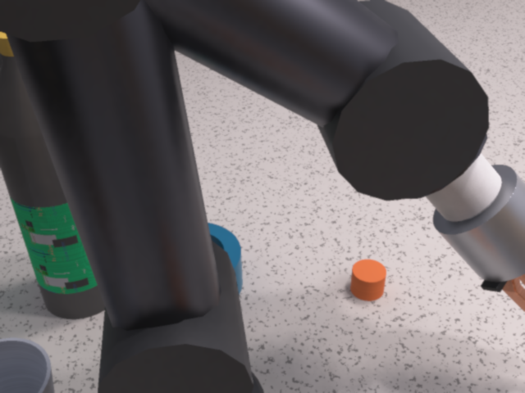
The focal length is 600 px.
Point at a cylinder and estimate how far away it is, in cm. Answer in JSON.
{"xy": [367, 280], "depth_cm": 66.4}
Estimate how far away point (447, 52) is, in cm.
40.4
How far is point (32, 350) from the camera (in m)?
0.508
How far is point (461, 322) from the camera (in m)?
0.652
